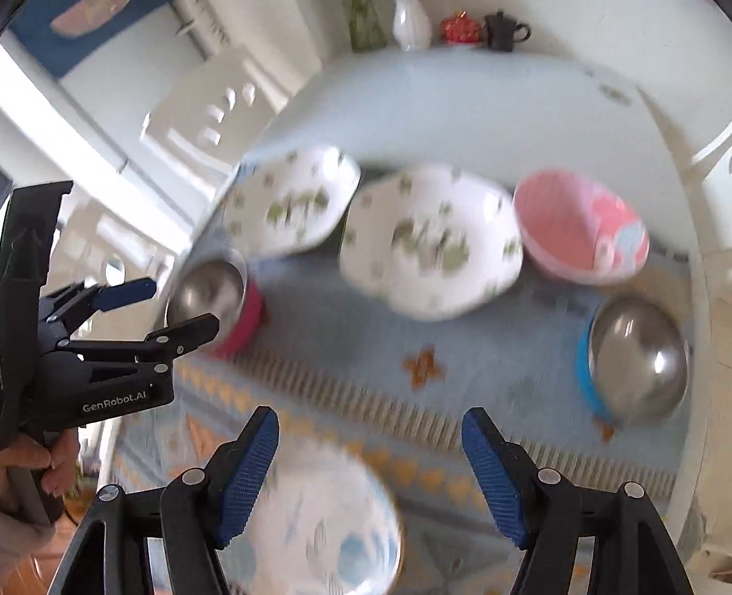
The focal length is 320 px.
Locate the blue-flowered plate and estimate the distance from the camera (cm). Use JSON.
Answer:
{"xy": [312, 542], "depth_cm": 23.5}

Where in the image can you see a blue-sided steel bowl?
[636,362]

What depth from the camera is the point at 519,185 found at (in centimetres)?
27.4

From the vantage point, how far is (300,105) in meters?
0.531

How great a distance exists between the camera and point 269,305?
0.403 meters

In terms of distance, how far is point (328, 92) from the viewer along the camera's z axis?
53.0cm

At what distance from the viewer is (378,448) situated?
0.961 ft

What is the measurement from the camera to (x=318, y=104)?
513mm

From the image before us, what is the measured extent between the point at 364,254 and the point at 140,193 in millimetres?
480

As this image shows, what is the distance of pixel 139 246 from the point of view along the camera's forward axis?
18.26 inches

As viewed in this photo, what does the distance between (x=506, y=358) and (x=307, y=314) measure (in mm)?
232

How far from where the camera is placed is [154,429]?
371 millimetres

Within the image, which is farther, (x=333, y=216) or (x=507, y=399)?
(x=333, y=216)

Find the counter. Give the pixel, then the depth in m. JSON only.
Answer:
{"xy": [467, 94], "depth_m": 0.430}

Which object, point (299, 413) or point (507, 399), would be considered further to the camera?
point (299, 413)

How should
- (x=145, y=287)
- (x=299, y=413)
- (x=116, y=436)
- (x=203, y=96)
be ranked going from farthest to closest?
(x=203, y=96) > (x=116, y=436) > (x=299, y=413) > (x=145, y=287)

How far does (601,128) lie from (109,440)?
3.137 ft

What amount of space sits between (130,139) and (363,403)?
629mm

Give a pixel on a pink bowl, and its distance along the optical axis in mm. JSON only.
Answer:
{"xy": [580, 233], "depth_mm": 273}

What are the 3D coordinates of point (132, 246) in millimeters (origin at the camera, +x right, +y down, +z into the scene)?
(-415, -100, 455)

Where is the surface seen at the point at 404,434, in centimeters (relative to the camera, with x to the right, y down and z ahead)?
(3.8, 13.5, 29.5)
